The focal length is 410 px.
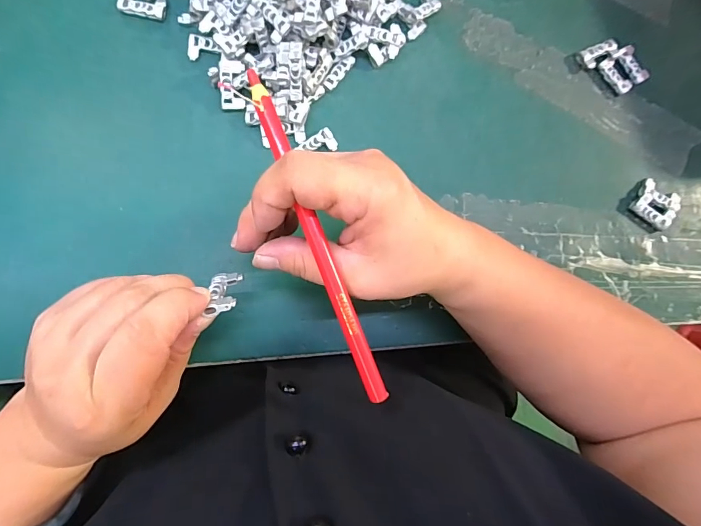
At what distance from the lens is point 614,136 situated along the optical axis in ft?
1.092

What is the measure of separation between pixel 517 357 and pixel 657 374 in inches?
3.08

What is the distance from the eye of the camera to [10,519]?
188 millimetres

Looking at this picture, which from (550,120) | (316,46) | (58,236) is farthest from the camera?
(550,120)

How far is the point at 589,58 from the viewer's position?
329 millimetres

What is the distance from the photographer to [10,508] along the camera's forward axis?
0.188m

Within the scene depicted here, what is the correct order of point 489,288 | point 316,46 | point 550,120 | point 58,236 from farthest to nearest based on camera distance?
point 550,120 > point 316,46 > point 58,236 > point 489,288

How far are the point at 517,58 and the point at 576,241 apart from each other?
0.145 meters

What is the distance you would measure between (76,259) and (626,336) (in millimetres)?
335

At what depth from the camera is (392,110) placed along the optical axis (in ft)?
0.999

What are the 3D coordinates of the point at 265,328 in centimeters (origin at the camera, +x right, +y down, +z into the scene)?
(-5.8, 4.4, 27.4)

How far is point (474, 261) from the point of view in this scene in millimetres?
218

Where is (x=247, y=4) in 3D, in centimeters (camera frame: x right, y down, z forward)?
(-6.8, -16.9, 26.5)

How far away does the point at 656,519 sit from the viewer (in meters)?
0.179

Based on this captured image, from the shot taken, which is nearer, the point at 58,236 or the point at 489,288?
the point at 489,288

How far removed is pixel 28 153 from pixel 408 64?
269mm

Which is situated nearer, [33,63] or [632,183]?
[33,63]

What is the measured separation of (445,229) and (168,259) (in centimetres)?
17.6

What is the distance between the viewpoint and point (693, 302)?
33.5cm

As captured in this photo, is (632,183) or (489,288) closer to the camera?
(489,288)

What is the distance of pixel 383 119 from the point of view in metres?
0.303

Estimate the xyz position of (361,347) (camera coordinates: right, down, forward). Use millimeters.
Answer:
(4, 40, 199)

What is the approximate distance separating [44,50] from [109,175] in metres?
0.097
